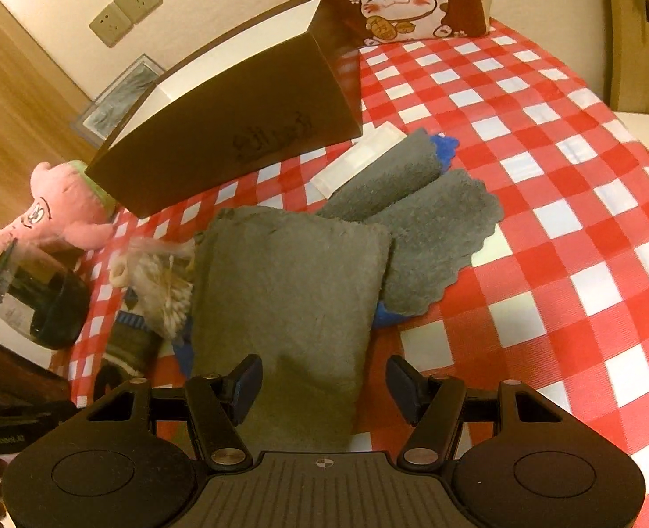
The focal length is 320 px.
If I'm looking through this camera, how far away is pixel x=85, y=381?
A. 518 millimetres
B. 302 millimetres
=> B
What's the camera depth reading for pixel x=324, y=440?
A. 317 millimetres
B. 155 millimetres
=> B
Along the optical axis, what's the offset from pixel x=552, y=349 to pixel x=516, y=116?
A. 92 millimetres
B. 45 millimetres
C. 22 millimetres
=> A
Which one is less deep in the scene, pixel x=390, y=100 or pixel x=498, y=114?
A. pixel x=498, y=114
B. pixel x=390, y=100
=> A
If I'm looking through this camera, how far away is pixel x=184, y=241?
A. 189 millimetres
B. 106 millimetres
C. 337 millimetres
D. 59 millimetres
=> C
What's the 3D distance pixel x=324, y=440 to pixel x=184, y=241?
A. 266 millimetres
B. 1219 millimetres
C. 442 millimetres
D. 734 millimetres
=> A
